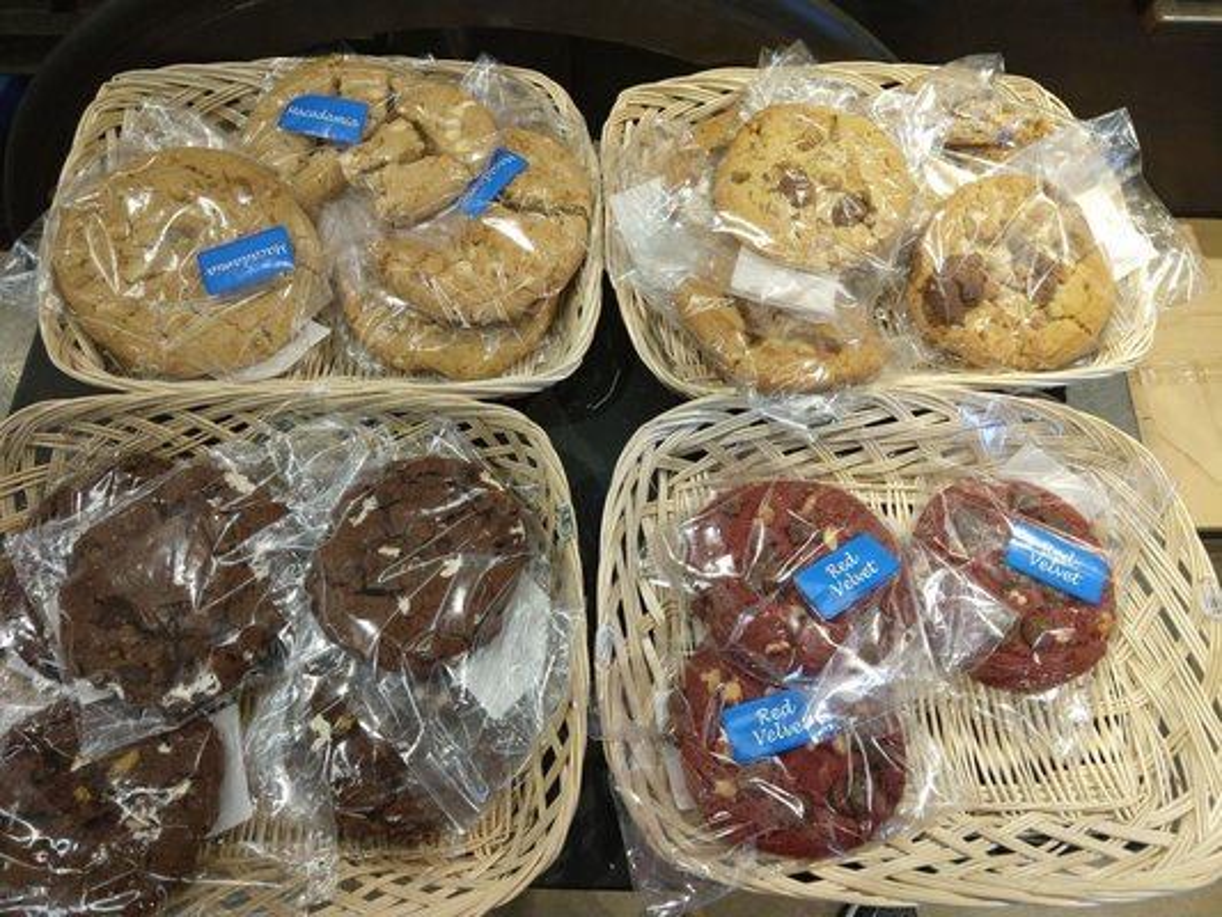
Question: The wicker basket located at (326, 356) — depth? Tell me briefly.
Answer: 648 mm or so.

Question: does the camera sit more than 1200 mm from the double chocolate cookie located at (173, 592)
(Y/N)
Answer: N

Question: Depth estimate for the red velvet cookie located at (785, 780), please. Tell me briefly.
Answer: That's 552 mm.

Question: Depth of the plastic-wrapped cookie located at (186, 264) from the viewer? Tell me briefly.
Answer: About 617 mm from the camera.

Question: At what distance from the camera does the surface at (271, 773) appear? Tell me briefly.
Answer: The camera is 565 mm from the surface at (271, 773).

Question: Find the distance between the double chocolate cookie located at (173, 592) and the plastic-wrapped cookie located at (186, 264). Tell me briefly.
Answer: Looks like 146 mm.

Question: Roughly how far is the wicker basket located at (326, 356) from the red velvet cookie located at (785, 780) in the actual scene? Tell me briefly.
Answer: About 268 mm, straight-line.

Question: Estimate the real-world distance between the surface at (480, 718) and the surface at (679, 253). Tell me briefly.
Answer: They're about 216 mm apart.

